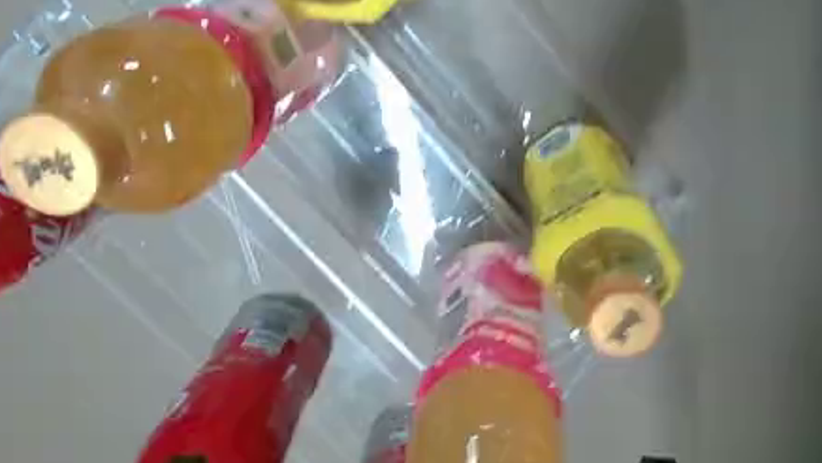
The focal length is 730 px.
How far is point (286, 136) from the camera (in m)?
0.494
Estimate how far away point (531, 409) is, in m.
0.293
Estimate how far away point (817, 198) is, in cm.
49.1
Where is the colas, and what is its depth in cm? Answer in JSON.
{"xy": [241, 413], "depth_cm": 28.9}
